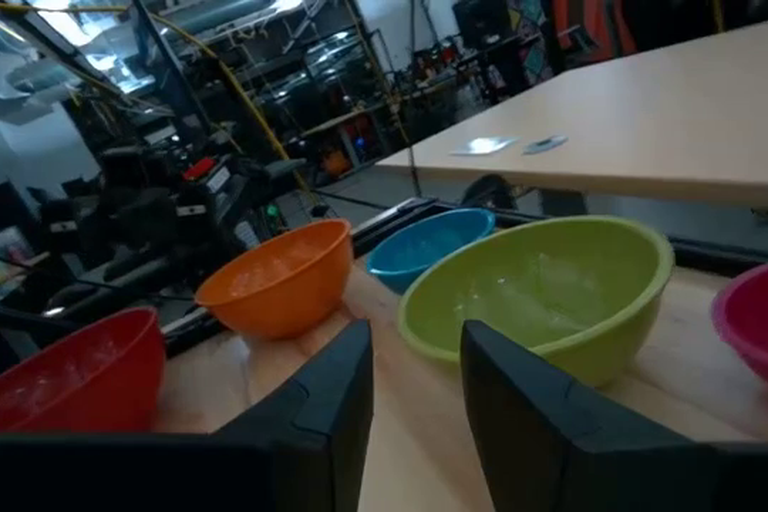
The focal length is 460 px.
(1) In the wrist-mounted camera's picture, how far above or below the tool's aim does the bowls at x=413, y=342 appear?
Solution: Down by 10.6 centimeters
(2) sideways move needed to align with the bowls?
Solution: Right by 1.9 centimeters
(3) fingertips to the bowls, forward component along the gripper's axis only?
Solution: About 17.4 centimeters
